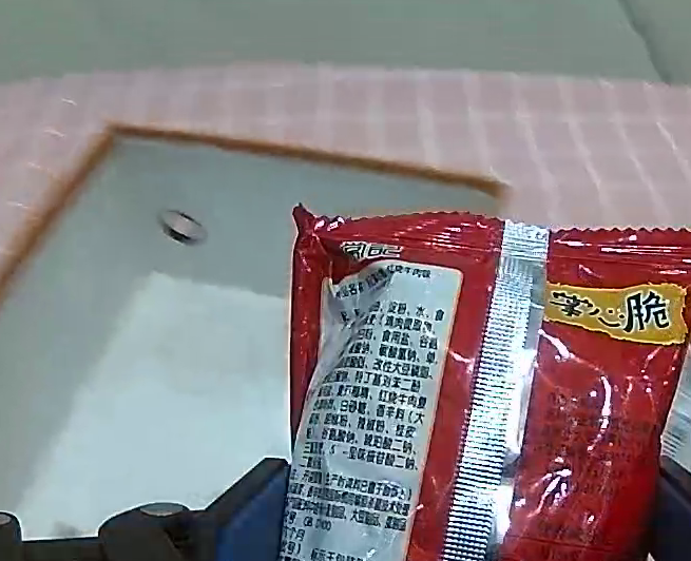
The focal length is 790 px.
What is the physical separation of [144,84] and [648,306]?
1.867 ft

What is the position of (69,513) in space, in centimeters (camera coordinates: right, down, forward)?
(-14.2, 11.4, 36.8)

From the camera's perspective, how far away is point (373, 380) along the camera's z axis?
0.446 ft

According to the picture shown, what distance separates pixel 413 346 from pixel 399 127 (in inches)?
18.16

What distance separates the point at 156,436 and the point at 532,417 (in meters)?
0.307

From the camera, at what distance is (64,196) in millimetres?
367

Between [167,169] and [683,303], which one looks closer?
[683,303]

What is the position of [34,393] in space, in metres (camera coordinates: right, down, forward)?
(-0.157, 0.055, 0.370)

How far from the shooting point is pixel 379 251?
0.147 meters

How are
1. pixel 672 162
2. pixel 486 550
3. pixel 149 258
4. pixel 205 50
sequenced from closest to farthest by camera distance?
pixel 486 550
pixel 149 258
pixel 672 162
pixel 205 50

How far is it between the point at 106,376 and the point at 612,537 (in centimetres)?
35.2

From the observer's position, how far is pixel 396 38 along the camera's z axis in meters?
0.672

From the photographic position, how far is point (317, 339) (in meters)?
0.153

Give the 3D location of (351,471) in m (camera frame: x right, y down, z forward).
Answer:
(0.001, 0.032, 0.131)

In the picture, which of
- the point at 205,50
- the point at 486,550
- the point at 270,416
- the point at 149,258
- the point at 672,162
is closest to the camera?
the point at 486,550

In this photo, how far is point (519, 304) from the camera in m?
0.136

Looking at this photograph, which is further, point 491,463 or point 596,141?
point 596,141

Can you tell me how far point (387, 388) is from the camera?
13.4 cm

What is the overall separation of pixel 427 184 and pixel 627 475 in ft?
0.846

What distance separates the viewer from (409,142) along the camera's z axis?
0.565 metres

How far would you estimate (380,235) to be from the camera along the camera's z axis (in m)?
0.149

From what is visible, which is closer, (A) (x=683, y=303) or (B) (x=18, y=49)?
(A) (x=683, y=303)

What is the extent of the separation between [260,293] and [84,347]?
108 millimetres
